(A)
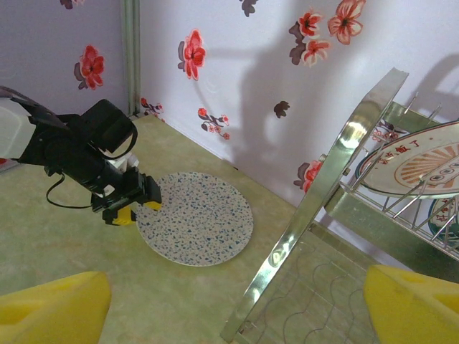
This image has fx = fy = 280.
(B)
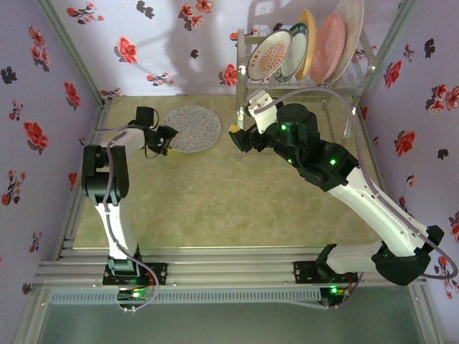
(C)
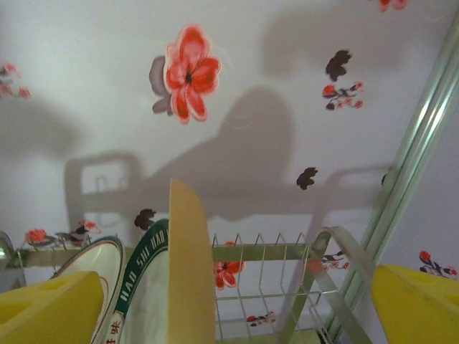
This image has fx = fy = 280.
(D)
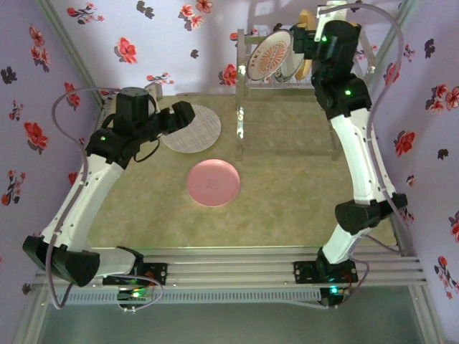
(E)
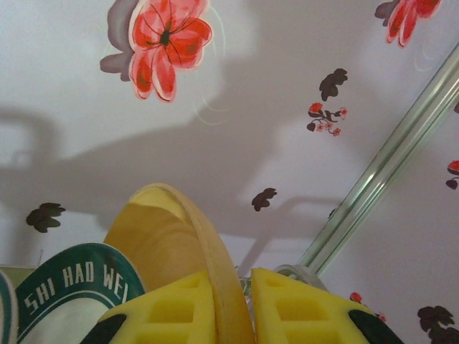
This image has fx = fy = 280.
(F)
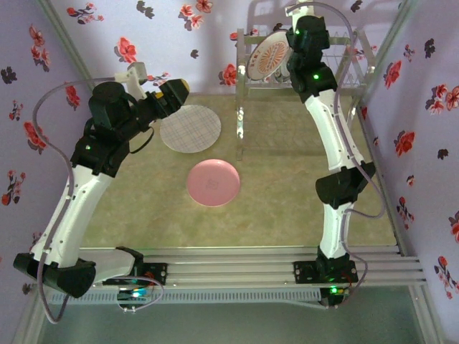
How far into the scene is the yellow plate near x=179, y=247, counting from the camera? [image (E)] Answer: Around 14 centimetres
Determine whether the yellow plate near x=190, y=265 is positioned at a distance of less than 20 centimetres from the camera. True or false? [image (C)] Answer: True
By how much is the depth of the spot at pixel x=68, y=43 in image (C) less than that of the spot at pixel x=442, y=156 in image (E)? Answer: 7 centimetres
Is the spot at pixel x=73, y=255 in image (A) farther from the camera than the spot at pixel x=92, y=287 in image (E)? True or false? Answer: True
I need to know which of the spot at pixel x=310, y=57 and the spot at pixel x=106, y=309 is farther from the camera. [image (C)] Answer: The spot at pixel x=310, y=57
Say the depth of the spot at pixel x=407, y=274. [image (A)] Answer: Around 8 centimetres
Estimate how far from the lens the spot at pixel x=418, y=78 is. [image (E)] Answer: Around 38 centimetres
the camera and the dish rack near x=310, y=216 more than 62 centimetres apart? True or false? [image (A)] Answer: False
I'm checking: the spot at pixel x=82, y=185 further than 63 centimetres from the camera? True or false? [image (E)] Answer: False
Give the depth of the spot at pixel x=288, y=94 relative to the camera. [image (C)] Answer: Around 39 centimetres
